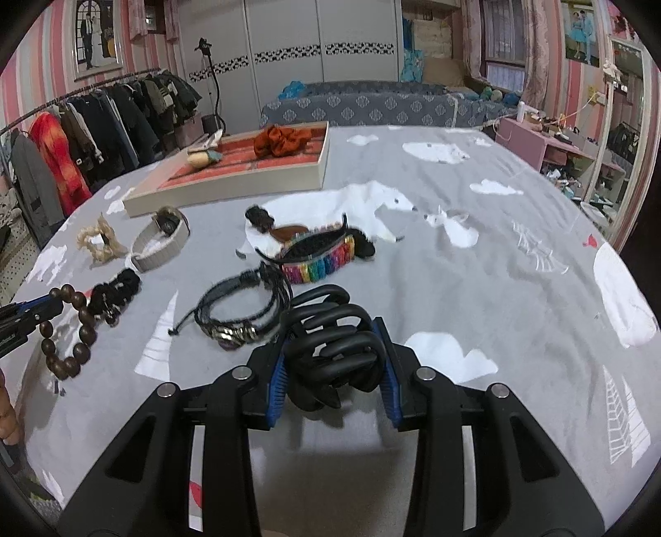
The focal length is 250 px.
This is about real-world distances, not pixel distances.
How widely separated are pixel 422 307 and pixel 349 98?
5.190 ft

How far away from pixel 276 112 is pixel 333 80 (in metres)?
2.118

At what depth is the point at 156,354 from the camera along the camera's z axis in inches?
5.86

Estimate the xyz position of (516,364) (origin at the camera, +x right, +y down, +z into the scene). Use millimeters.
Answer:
(115, 63, 117)

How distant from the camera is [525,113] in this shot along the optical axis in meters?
1.212

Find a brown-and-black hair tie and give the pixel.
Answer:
[264,221]

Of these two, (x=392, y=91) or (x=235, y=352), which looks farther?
(x=392, y=91)

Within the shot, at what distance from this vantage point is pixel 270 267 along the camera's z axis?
0.608 feet

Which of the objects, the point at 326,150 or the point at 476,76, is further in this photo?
the point at 476,76

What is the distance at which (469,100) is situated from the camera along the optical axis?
1359 mm

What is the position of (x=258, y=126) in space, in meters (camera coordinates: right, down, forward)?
(-1.024, -1.960, 3.190)

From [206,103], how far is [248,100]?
63.5 centimetres

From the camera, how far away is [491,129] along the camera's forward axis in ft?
4.625

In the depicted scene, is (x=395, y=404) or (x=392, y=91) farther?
(x=392, y=91)

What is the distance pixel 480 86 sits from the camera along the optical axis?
7.173 ft

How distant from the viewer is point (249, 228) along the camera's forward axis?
0.257 metres

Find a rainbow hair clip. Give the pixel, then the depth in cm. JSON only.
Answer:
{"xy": [322, 252], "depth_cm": 18.7}

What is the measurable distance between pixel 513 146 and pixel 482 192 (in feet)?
5.392

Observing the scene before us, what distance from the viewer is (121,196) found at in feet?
1.361
